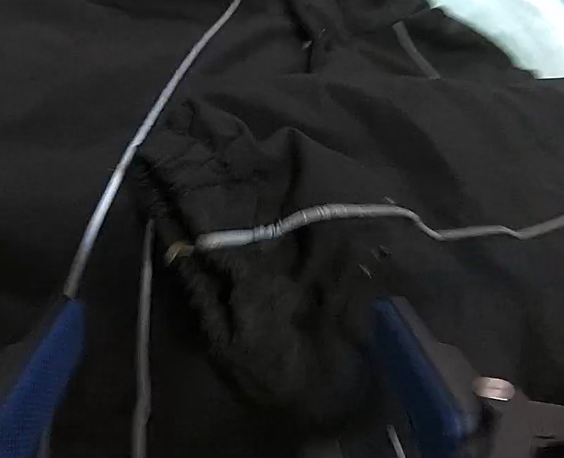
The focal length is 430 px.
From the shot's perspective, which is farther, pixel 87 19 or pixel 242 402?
pixel 87 19

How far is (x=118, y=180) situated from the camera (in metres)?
0.133

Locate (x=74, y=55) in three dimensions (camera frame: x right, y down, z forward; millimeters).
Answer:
(-79, -66, 142)

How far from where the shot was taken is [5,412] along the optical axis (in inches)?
2.40

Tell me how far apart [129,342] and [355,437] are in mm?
82

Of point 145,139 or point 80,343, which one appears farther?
point 145,139

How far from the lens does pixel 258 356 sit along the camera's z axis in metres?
0.123

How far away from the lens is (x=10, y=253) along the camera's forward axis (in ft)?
0.354

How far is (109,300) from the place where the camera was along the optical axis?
0.120 m

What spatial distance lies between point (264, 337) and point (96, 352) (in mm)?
49

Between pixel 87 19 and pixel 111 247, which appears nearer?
pixel 111 247

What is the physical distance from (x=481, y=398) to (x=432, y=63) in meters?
0.233

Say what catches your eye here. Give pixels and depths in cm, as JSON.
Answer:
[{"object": "bunched sleeve cuff", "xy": [262, 321], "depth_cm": 12.5}]

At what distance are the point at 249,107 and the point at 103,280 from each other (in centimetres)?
8.6

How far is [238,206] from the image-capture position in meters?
0.135

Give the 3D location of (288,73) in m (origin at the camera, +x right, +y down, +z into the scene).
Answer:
(0.004, -0.073, 0.194)

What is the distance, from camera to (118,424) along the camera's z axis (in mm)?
108

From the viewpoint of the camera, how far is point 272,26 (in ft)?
0.653
